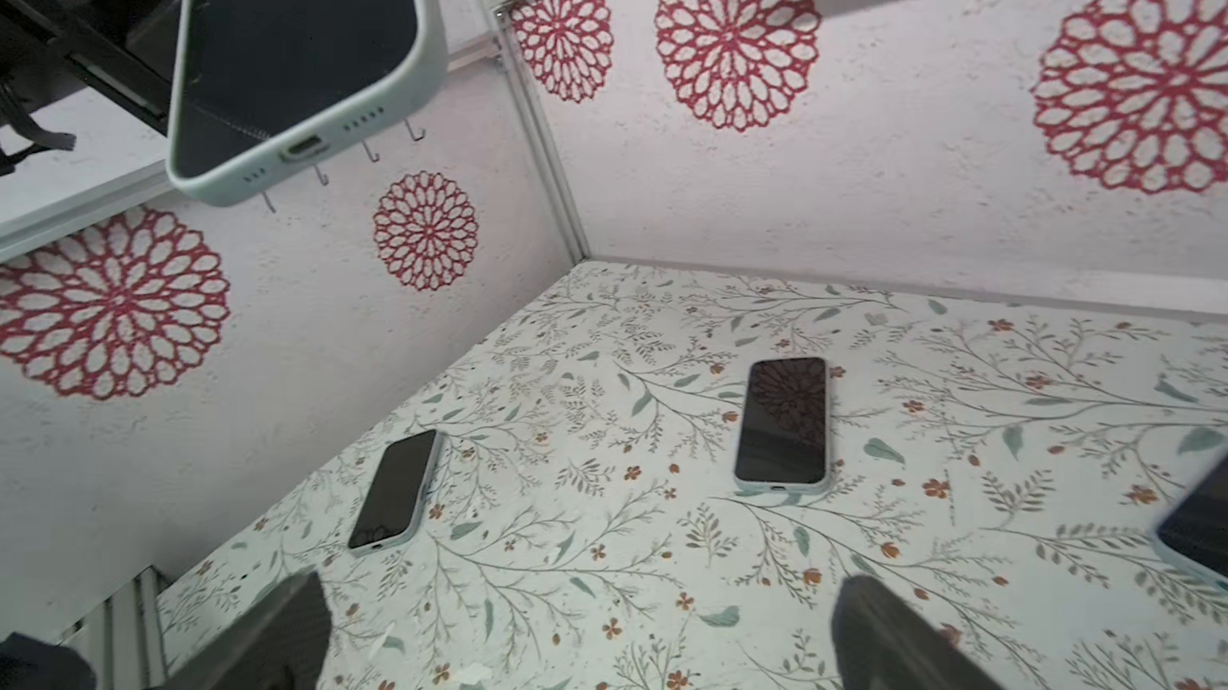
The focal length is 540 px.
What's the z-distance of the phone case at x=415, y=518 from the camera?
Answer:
Approximately 542 mm.
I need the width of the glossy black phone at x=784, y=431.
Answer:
Approximately 70 mm.
